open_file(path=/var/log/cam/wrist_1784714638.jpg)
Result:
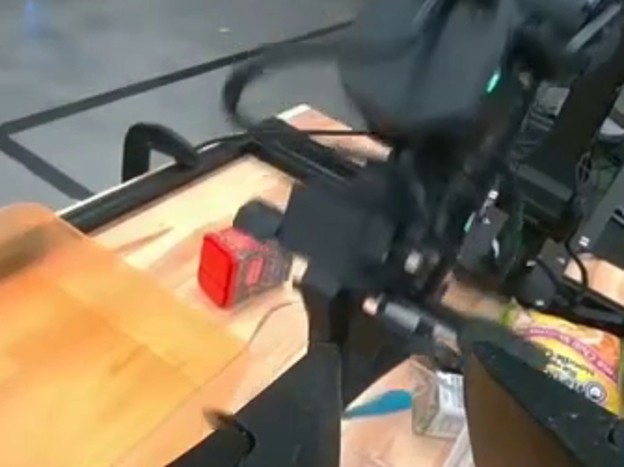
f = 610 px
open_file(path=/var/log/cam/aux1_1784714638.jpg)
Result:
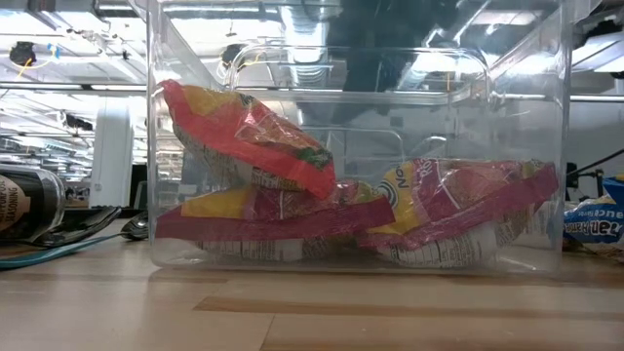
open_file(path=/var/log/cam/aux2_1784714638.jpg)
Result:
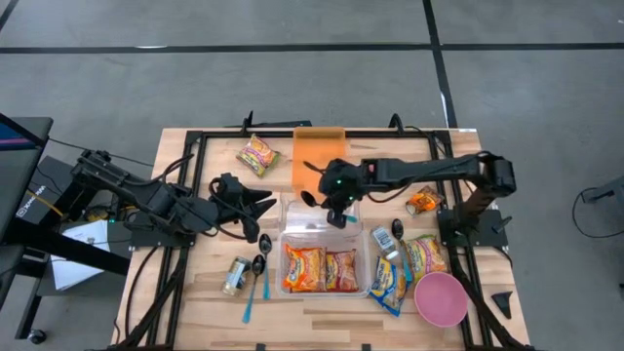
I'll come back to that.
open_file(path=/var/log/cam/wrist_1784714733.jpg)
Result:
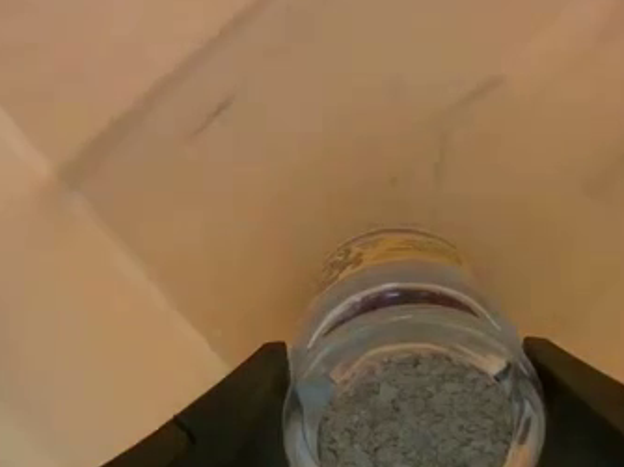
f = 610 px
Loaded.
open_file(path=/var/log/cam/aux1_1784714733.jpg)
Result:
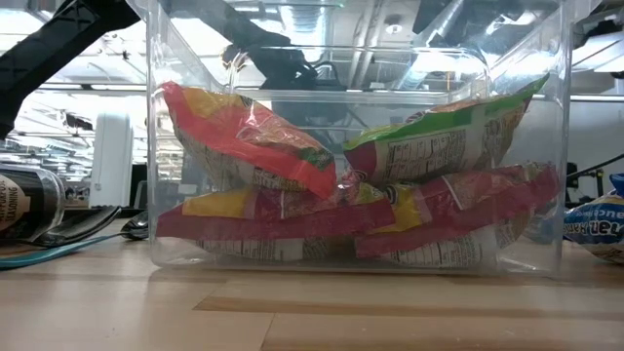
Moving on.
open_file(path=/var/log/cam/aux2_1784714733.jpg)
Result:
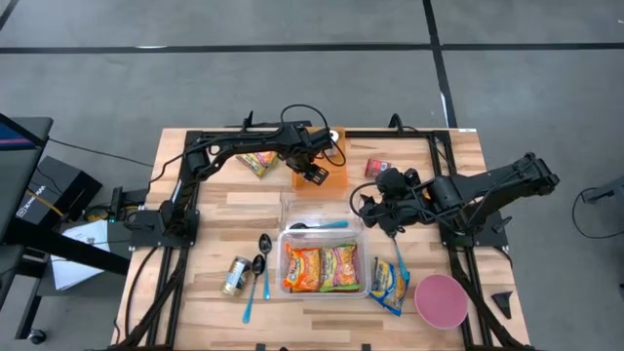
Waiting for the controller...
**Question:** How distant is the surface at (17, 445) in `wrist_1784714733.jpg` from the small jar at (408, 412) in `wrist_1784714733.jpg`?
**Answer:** Somewhere around 0.111 metres.

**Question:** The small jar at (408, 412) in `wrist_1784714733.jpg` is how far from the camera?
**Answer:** Maybe 0.082 metres.

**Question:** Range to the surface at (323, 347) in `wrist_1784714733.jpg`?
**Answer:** It's 0.086 metres away.

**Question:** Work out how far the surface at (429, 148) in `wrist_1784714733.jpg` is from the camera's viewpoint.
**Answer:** Its depth is about 0.134 metres.

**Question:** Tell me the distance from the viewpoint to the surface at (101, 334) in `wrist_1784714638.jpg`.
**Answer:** 0.529 metres, roughly.

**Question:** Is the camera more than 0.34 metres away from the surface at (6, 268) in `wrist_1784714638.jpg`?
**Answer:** Yes.

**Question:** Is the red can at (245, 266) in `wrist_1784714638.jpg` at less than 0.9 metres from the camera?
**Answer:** Yes.

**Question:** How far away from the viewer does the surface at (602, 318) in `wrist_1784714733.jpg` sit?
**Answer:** 0.138 metres.

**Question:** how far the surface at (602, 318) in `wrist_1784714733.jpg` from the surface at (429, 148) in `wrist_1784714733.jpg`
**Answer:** Approximately 0.058 metres.

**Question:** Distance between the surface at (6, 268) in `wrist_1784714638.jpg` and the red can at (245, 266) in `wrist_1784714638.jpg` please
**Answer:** roughly 0.208 metres

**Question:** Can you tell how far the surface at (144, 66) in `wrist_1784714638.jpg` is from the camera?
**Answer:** 3.019 metres from the camera.

